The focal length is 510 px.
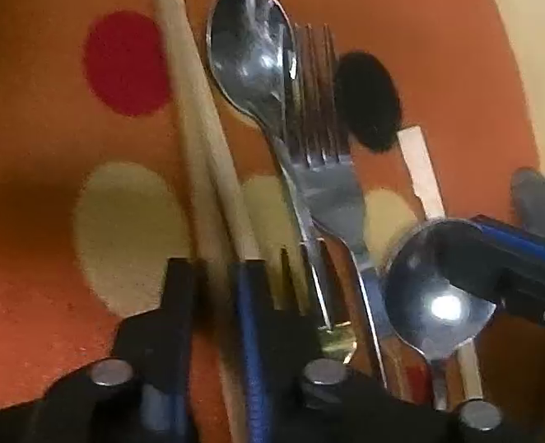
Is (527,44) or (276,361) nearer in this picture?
(276,361)

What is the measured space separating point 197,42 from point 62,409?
0.380ft

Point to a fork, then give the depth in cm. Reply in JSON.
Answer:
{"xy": [323, 146], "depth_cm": 15.4}

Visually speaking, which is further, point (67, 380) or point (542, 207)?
point (542, 207)

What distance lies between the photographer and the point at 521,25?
0.22m

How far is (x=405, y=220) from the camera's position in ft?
0.53

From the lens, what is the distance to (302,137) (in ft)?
0.50

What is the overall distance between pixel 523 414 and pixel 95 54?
0.629ft

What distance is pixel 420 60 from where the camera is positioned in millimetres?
182

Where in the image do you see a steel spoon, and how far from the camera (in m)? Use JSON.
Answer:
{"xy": [249, 55], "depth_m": 0.143}

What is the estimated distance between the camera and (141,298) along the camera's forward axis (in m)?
0.13

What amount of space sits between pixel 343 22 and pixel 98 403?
0.15 meters

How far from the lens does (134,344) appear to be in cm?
9.0

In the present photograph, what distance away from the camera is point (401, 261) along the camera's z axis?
5.91 inches

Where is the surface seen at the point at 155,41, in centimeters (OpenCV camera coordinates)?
(-3.5, -5.4, 14.3)

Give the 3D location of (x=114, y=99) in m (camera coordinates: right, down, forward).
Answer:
(-0.044, -0.034, 0.134)

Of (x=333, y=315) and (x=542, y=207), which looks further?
(x=542, y=207)

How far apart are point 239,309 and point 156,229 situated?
33mm

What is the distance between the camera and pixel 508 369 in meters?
0.17
